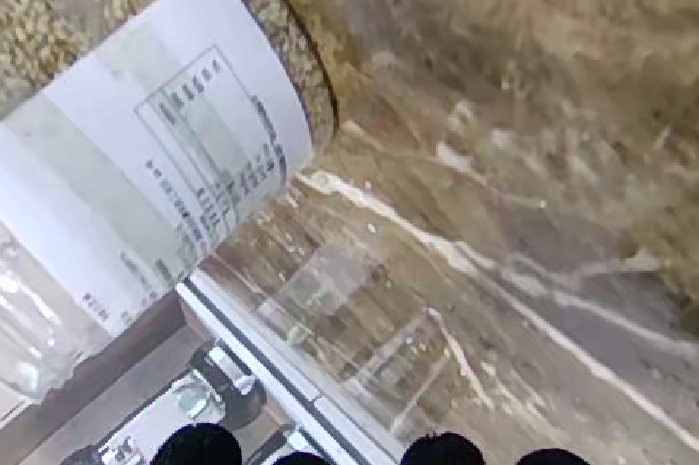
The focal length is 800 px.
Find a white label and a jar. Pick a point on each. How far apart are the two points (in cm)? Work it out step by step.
White label: at (156, 142), depth ≈ 14.7 cm
Jar: at (118, 98), depth ≈ 14.4 cm
Gap across the image ≈ 1.0 cm
Depth gap = 14.7 − 14.4 = 0.3 cm
Straight-line distance = √(gap across the image² + depth gap²) = √(1.0² + 0.3²) = 1.0 cm
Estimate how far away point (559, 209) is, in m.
0.131
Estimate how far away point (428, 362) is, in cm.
26.5
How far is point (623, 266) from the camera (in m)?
0.128
